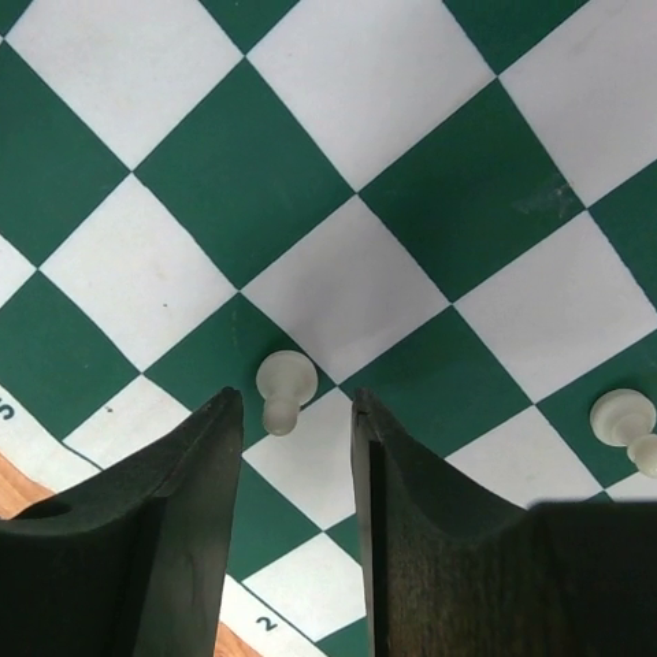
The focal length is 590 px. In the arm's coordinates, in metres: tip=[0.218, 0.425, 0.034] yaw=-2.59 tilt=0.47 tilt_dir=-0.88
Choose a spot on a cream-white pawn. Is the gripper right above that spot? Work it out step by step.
Cream-white pawn: at (286, 377)
Spot straight below the gripper: (295, 402)
Error right in the picture ~ -0.003 m
Error up in the picture ~ 0.005 m
Picture right, in the arm's axes = (cos(yaw), sin(yaw)) = (cos(-2.59), sin(-2.59)) = (-0.852, -0.524)
Picture up, in the arm's axes = (-sin(yaw), cos(yaw)) = (0.524, -0.852)
Move = error right * picture right + error up * picture up = -0.003 * (-0.852, -0.524) + 0.005 * (0.524, -0.852) = (0.005, -0.003) m
Target = tip + move = (0.218, 0.425) + (0.005, -0.003) = (0.223, 0.422) m
Length of the move = sqrt(0.005**2 + (-0.003)**2) = 0.006 m
Lined up (within 0.02 m)? 0.006 < 0.02, so yes
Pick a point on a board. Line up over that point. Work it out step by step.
Board: at (475, 197)
Spot straight below the gripper: (295, 402)
Error right in the picture ~ 0.041 m
Error up in the picture ~ 0.051 m
Picture right, in the arm's axes = (cos(yaw), sin(yaw)) = (cos(-2.59), sin(-2.59)) = (-0.852, -0.524)
Picture up, in the arm's axes = (-sin(yaw), cos(yaw)) = (0.524, -0.852)
Move = error right * picture right + error up * picture up = 0.041 * (-0.852, -0.524) + 0.051 * (0.524, -0.852) = (-0.008, -0.065) m
Target = tip + move = (0.218, 0.425) + (-0.008, -0.065) = (0.210, 0.360) m
Length of the move = sqrt((-0.008)**2 + (-0.065)**2) = 0.065 m
Lined up before the move (within 0.02 m)? 0.065 >= 0.02, so no
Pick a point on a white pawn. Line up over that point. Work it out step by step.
White pawn: at (624, 416)
Spot straight below the gripper: (295, 402)
Error right in the picture ~ 0.083 m
Error up in the picture ~ -0.003 m
Picture right, in the arm's axes = (cos(yaw), sin(yaw)) = (cos(-2.59), sin(-2.59)) = (-0.852, -0.524)
Picture up, in the arm's axes = (-sin(yaw), cos(yaw)) = (0.524, -0.852)
Move = error right * picture right + error up * picture up = 0.083 * (-0.852, -0.524) + (-0.003) * (0.524, -0.852) = (-0.072, -0.041) m
Target = tip + move = (0.218, 0.425) + (-0.072, -0.041) = (0.146, 0.384) m
Length of the move = sqrt((-0.072)**2 + (-0.041)**2) = 0.083 m
Lined up before the move (within 0.02 m)? 0.083 >= 0.02, so no
